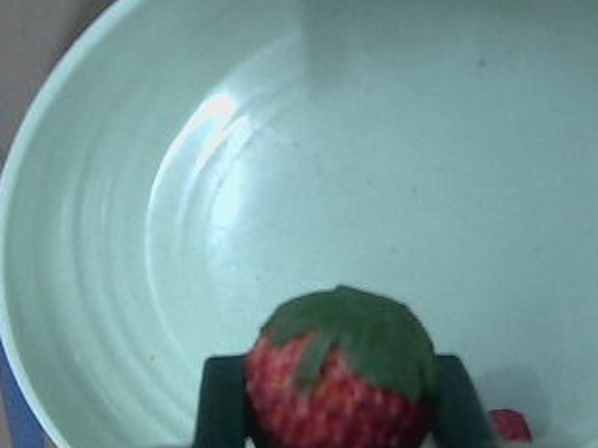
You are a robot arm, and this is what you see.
Between the point at (212, 410) and the point at (104, 250), what's closest to the camera?
Answer: point at (212, 410)
What is the depth value of the point at (350, 341) in cm?
Answer: 14.0
What's the distance from my viewpoint to the point at (54, 197) in cm?
Answer: 19.5
